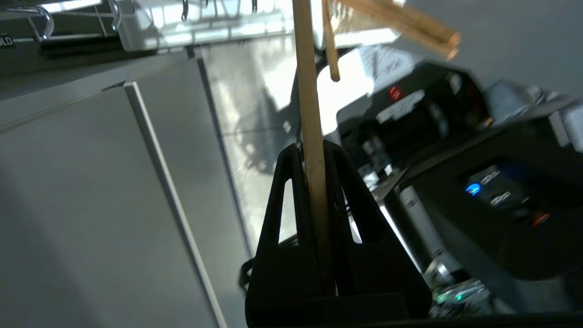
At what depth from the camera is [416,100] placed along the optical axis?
608mm

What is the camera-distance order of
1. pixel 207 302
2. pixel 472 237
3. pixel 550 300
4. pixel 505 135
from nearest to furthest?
pixel 550 300, pixel 472 237, pixel 505 135, pixel 207 302

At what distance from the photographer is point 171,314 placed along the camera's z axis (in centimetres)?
44.9

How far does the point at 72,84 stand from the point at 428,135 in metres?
0.642

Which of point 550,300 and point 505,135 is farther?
point 505,135

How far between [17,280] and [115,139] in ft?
0.632

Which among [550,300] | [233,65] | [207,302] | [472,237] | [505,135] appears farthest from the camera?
[233,65]

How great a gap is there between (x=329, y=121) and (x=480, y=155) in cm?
32.7

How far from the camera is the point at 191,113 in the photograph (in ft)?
2.211

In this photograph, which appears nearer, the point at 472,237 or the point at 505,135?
the point at 472,237

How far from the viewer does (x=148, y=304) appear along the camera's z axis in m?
0.394

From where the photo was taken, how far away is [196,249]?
57.0 centimetres

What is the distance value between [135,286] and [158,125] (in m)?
0.256

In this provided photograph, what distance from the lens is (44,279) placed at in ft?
0.819

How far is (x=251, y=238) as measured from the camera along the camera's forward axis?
1078mm

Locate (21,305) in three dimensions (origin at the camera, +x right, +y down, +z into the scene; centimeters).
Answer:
(-20.6, 10.6, 22.8)

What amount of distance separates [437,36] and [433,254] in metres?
0.354

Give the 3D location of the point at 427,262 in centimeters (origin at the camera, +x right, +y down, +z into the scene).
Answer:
(21.5, 14.7, 45.9)

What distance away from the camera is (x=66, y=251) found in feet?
0.905

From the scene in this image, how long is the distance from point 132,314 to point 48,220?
16.6cm

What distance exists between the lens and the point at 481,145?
39.8 cm

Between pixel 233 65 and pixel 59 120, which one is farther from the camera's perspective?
pixel 233 65

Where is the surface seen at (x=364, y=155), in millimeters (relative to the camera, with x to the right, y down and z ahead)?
(177, -30, 698)
